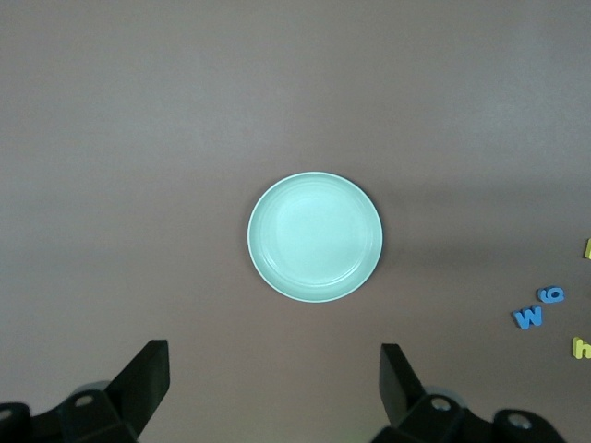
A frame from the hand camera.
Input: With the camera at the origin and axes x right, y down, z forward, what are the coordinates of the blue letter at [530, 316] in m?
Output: (0.360, 0.141, 0.551)
